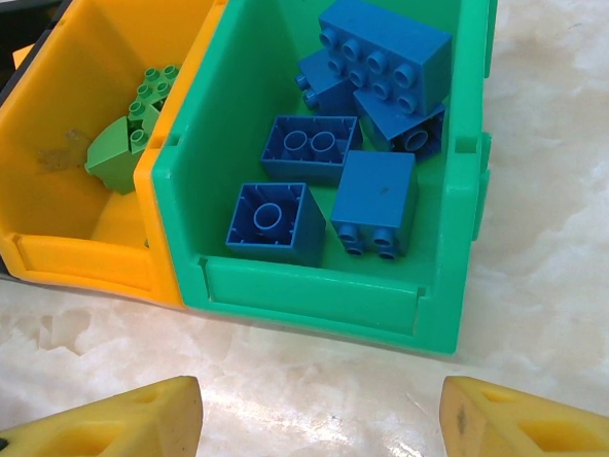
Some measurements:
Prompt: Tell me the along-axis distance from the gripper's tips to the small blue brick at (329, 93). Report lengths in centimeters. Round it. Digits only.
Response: 16

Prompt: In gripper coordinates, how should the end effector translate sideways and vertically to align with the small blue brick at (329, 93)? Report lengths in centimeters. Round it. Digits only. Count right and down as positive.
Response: [1, -5]

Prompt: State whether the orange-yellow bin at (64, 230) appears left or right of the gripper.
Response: left

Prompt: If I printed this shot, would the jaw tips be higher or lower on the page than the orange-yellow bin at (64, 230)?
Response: lower

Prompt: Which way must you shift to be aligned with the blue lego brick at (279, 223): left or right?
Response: left

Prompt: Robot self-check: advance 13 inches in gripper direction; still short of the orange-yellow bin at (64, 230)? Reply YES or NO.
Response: NO

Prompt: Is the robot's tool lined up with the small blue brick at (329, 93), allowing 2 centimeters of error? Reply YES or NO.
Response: NO

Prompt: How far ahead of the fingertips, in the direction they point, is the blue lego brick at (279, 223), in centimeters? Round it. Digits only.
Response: 9

